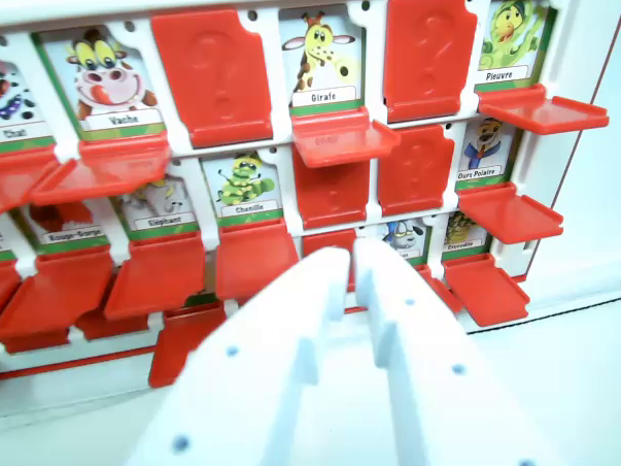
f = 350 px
can see the pale tabletop: yes
farther of the spot at (78, 433) and the spot at (227, 236): spot at (78, 433)
depth to the white game board at (600, 42) (mm): 111
Girafe card pixel: (320, 58)
which farther the spot at (469, 304) vs the spot at (252, 152): spot at (469, 304)
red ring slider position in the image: red ring slider not visible
